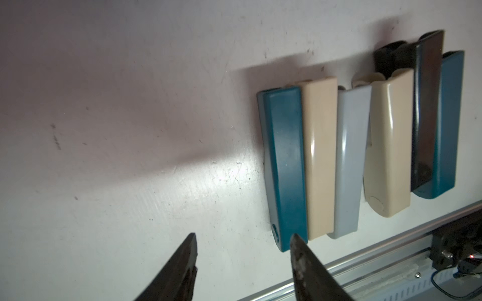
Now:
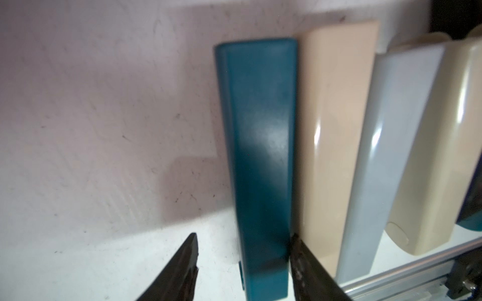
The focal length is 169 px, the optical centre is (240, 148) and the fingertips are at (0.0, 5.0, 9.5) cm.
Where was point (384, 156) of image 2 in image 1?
[350, 155]
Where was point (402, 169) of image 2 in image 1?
[363, 161]
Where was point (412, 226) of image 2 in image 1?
[383, 198]
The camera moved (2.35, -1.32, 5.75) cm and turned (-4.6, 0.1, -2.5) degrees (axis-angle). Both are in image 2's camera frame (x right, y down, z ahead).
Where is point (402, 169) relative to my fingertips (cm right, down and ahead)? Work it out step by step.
In image 1: (363, 161)
Lens distortion: small
Without the rotation = (363, 161) rotated by (4.6, -0.1, 2.5) degrees = (362, 153)
Shift in x = 362 - 402 = -40 px
Pixels from centre = 362 - 240 = 122 px
Depth = (focal length * move right - pixels from centre * move ahead) / shift = (169 * 2.35 - 122 * 5.75) / (-40) = (397.15 - 701.5) / (-40) = -304.35 / (-40) = 7.6 cm
Right of the camera = (x - centre x) * depth / focal length = (402 - 240) * 7.6 / 169 = 7.3 cm
Down from the camera = (y - centre y) * depth / focal length = (169 - 148) * 7.6 / 169 = 0.9 cm
Offset = (right, down, depth) - fingertips = (7.3, 0.9, 7.6) - (0.0, 5.0, 9.5) = (7.3, -4.1, -1.9) cm
Between the fingers? no
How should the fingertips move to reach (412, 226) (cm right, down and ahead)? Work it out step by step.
In image 1: (383, 198)
Lens distortion: small
Without the rotation = (383, 198) rotated by (4.6, -0.1, 2.5) degrees = (377, 189)
Shift in y = 189 - 226 = -37 px
Pixels from centre = 189 - 148 = 41 px
Depth = (focal length * move down - pixels from centre * move ahead) / shift = (169 * (-1.32) - 41 * 5.75) / (-37) = (-223.08 - 235.75) / (-37) = -458.83 / (-37) = 12.4 cm
Right of the camera ~ 12.7 cm
Down from the camera ~ 5.4 cm
Offset = (right, down, depth) - fingertips = (12.7, 5.4, 12.4) - (0.0, 5.0, 9.5) = (12.7, 0.4, 2.9) cm
Between the fingers? no
